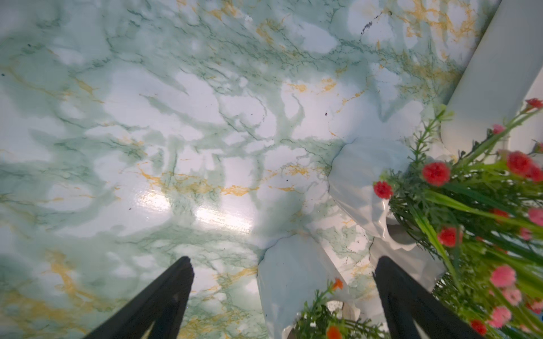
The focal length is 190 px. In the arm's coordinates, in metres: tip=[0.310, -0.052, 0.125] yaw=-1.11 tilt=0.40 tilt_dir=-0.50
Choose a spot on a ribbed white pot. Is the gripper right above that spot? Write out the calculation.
Ribbed white pot: pixel (297, 269)
Spot straight below the gripper: (243, 185)
Offset right in the picture ≈ 0.040 m
Offset up in the picture ≈ -0.070 m
Picture right, in the arm's axes = (cos(yaw), sin(yaw)) = (cos(-1.11), sin(-1.11)) = (0.445, -0.896)
Picture up, in the arm's axes = (-sin(yaw), cos(yaw)) = (0.896, 0.445)
Move = offset right * picture right + offset up * picture up = 0.040 * (0.445, -0.896) + (-0.070) * (0.896, 0.445) = (-0.045, -0.067) m
New position = tip + move = (0.310, -0.052) + (-0.045, -0.067) = (0.265, -0.119) m
Distance to move = sqrt((-0.045)^2 + (-0.067)^2) = 0.081 m
Lined up (within 0.02 m)? 0.081 >= 0.02, so no
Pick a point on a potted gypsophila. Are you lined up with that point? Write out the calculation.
Potted gypsophila: pixel (466, 204)
Spot straight below the gripper: (243, 185)
Offset right in the picture ≈ 0.114 m
Offset up in the picture ≈ 0.020 m, ignoring height (the point only appears below the landing spot because of the viewpoint)
Picture right, in the arm's axes = (cos(yaw), sin(yaw)) = (cos(-1.11), sin(-1.11)) = (0.445, -0.896)
Picture up, in the arm's axes = (-sin(yaw), cos(yaw)) = (0.896, 0.445)
Move = offset right * picture right + offset up * picture up = 0.114 * (0.445, -0.896) + 0.020 * (0.896, 0.445) = (0.069, -0.093) m
New position = tip + move = (0.310, -0.052) + (0.069, -0.093) = (0.379, -0.145) m
Distance to move = sqrt(0.069^2 + (-0.093)^2) = 0.116 m
Lined up (within 0.02 m)? 0.116 >= 0.02, so no
